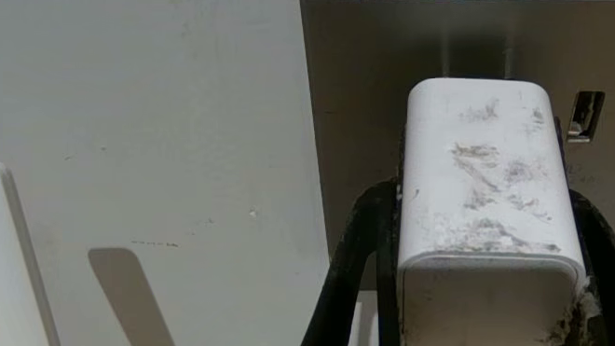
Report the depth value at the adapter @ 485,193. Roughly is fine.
10 cm

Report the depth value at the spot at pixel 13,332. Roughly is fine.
13 cm

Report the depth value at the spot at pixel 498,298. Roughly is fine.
10 cm

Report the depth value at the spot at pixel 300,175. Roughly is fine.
16 cm

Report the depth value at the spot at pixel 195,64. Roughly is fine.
14 cm

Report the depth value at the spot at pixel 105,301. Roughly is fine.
20 cm

